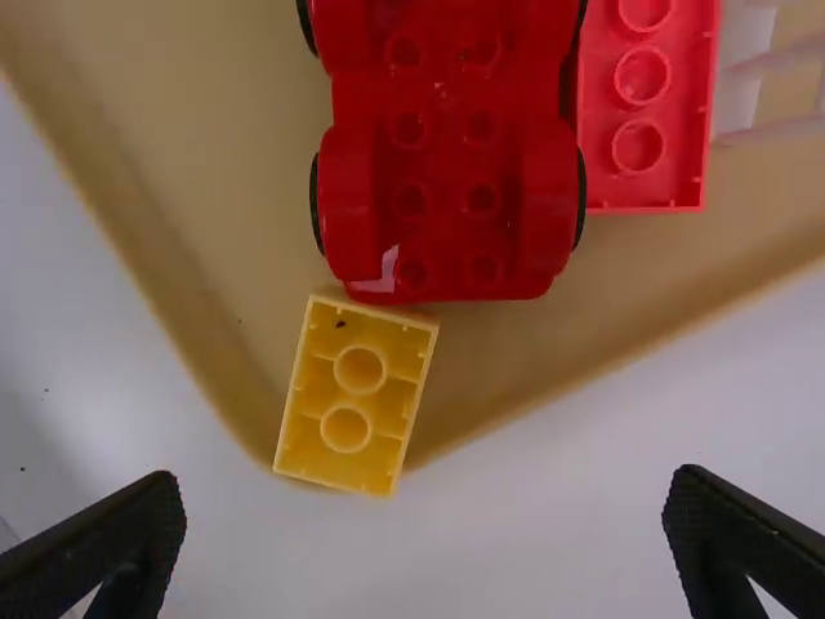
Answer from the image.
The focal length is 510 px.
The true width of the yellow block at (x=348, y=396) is 1.3 inches.
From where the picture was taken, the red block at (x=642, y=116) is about 4.5 inches away.
